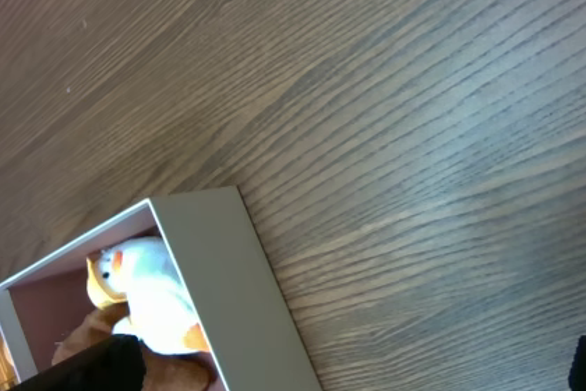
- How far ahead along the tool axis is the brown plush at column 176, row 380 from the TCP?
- 19 centimetres.
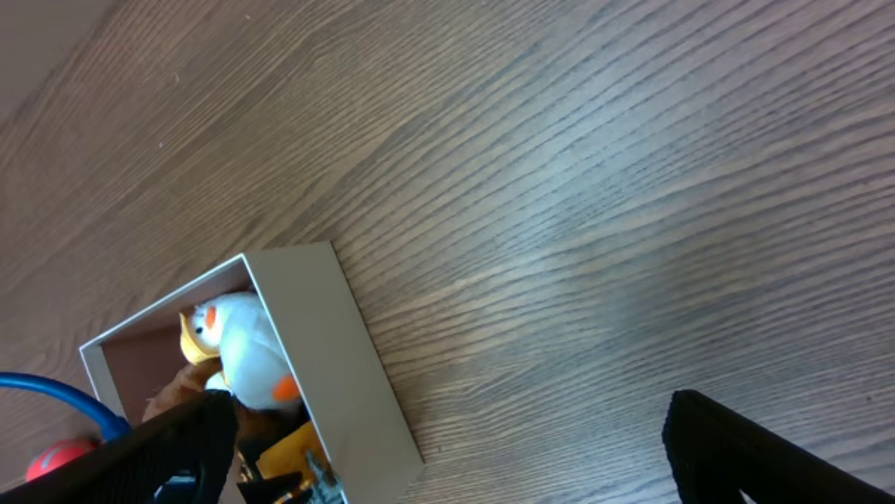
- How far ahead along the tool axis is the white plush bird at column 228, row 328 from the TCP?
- 21 centimetres.
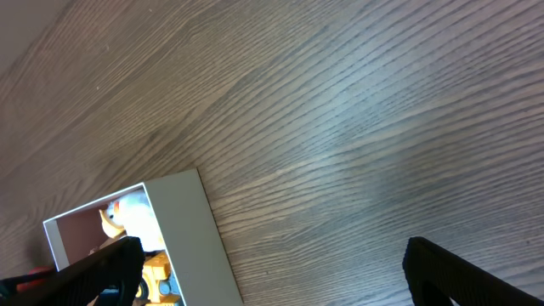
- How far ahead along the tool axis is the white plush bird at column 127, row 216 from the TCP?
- 20 centimetres.
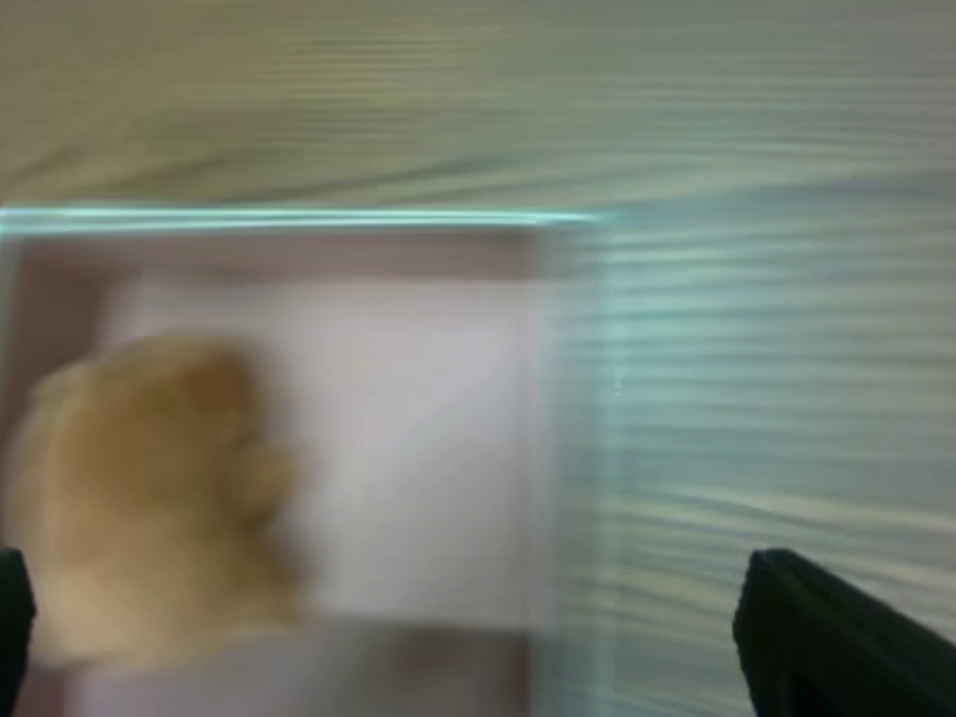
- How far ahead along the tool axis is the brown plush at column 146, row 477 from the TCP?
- 15 centimetres.
